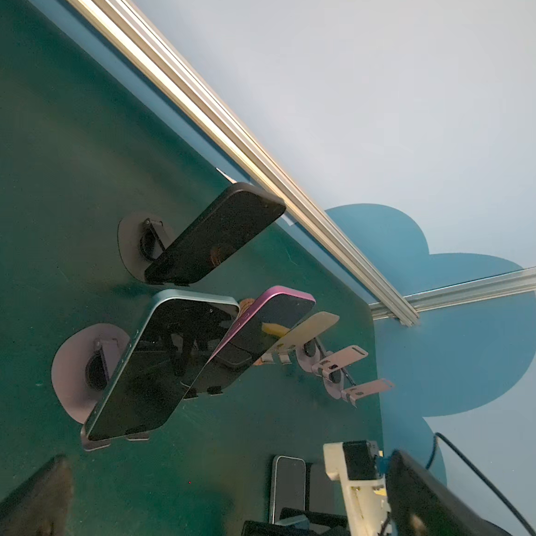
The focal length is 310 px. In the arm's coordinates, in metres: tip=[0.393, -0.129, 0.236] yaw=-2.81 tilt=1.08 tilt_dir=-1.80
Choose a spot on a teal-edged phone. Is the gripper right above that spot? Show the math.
Teal-edged phone: at (184, 328)
Where the gripper would land: (18, 443)
Error right in the image ≈ 0.048 m
Error up in the image ≈ 0.066 m
Image right, in the arm's axes = (cos(yaw), sin(yaw)) = (cos(-2.81), sin(-2.81)) = (-0.946, -0.326)
Image up, in the arm's axes = (-sin(yaw), cos(yaw)) = (0.326, -0.946)
Move = error right · image right + error up · image up = 0.048 · (-0.946, -0.326) + 0.066 · (0.326, -0.946) = (-0.024, -0.078) m
Goal = tip + move = (0.393, -0.129) + (-0.024, -0.078) = (0.369, -0.207) m
Distance to move = √((-0.024)² + (-0.078)²) = 0.082 m
Lined up (within 0.02 m)? 0.082 ≥ 0.02, so no
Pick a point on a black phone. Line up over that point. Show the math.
Black phone: at (246, 208)
Where the gripper would land: (18, 443)
Error right in the image ≈ 0.088 m
Error up in the image ≈ 0.163 m
Image right, in the arm's axes = (cos(yaw), sin(yaw)) = (cos(-2.81), sin(-2.81)) = (-0.946, -0.326)
Image up, in the arm's axes = (-sin(yaw), cos(yaw)) = (0.326, -0.946)
Move = error right · image right + error up · image up = 0.088 · (-0.946, -0.326) + 0.163 · (0.326, -0.946) = (-0.030, -0.183) m
Goal = tip + move = (0.393, -0.129) + (-0.030, -0.183) = (0.363, -0.312) m
Distance to move = √((-0.030)² + (-0.183)²) = 0.185 m
Already lined up (within 0.02 m)? 0.185 ≥ 0.02, so no
